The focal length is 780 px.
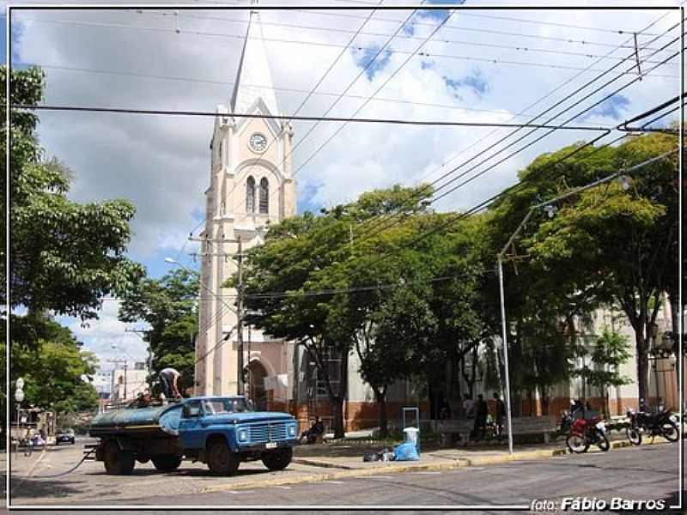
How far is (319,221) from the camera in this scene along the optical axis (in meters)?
42.9

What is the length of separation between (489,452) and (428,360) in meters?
5.08

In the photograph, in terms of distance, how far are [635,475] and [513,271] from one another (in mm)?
12658

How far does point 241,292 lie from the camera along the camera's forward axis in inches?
1357

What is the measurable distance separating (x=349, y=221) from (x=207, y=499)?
26.4 metres

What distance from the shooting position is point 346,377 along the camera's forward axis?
38062 mm

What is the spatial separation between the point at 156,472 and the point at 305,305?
14428 millimetres

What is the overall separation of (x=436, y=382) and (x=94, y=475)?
14.4 meters

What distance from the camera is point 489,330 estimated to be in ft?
92.9

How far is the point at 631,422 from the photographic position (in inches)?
889

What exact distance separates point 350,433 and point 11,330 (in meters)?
30.2

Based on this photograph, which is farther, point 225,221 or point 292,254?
point 225,221

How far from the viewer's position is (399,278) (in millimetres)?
26781

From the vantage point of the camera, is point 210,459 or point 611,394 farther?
point 611,394

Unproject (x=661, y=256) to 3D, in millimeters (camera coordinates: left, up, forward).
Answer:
(-9814, 40, 24031)

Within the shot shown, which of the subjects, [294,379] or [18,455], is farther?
[294,379]

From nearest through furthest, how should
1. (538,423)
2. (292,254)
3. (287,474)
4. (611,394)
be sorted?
(287,474) < (538,423) < (292,254) < (611,394)

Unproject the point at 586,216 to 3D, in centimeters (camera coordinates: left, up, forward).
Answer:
(-702, 118, 2245)

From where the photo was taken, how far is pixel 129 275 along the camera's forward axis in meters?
13.8

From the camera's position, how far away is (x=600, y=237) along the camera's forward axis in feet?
74.7

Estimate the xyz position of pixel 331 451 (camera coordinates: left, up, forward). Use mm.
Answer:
(426, -6630, 26672)

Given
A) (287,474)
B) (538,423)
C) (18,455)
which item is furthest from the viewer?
(18,455)

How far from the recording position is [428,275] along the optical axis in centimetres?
2641
